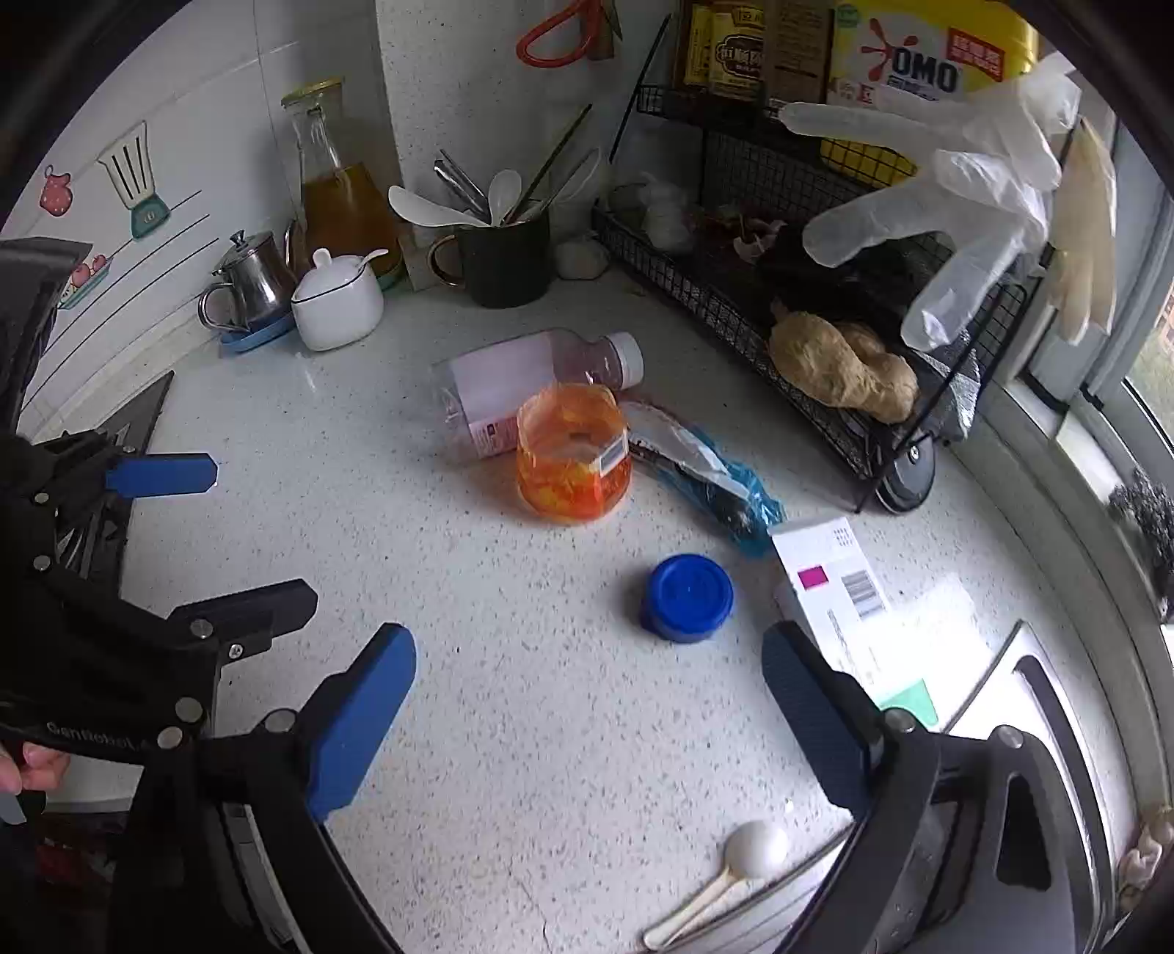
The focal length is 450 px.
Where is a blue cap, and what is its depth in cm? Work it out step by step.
Pixel: (690, 591)
Endpoints: (645, 590), (732, 607)
Apparent size = √((732 − 645)² + (607 − 590)²) = 89 px
True size ≈ 4.1 cm
Distance = focal length × true size ÷ apparent size = 450 × 4.1 ÷ 89 = 20.7 cm
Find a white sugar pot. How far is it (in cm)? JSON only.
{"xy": [336, 299], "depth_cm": 30.8}
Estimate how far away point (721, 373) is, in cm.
31.2
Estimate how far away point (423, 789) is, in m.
0.161
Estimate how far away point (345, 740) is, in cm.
6.9
